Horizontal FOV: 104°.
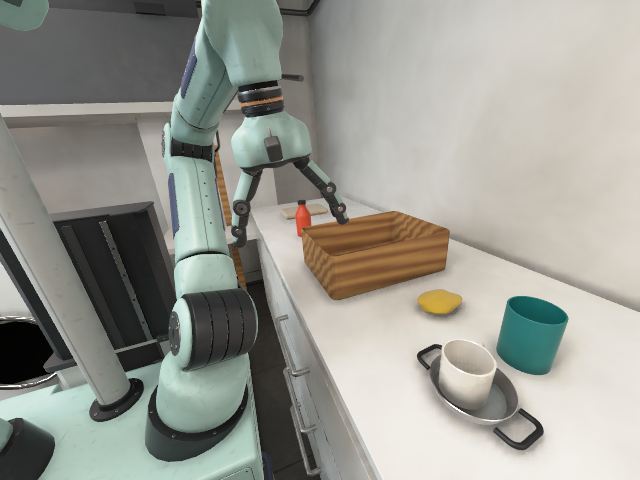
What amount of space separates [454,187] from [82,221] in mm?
1326

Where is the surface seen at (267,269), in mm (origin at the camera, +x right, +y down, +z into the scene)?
(-344, 193, 1647)

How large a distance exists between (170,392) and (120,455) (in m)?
0.159

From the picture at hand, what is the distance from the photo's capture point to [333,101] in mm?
2217

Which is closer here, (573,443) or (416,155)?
(573,443)

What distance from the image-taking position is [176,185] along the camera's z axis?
1.629 feet

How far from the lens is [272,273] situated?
138.3 centimetres

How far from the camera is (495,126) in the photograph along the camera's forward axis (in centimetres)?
97.0

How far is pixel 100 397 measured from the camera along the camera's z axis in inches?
18.71

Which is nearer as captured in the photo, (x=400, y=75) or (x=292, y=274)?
(x=292, y=274)

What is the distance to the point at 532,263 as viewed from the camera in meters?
0.938

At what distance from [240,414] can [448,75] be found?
1.431 m

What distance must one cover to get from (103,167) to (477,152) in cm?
282.6

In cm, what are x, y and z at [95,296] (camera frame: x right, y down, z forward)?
(-46.0, 11.6, 51.4)

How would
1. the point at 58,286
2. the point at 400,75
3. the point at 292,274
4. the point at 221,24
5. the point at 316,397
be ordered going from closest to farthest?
1. the point at 221,24
2. the point at 58,286
3. the point at 316,397
4. the point at 292,274
5. the point at 400,75

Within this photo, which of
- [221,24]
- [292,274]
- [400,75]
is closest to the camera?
[221,24]

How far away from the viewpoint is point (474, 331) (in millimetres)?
659

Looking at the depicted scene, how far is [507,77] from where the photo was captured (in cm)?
89.9

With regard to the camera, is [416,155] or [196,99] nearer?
[196,99]

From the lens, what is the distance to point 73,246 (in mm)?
475

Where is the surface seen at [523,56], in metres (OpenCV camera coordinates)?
(0.682, -0.615, 0.842)

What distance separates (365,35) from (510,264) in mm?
1614

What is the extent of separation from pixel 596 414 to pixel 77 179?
3225mm
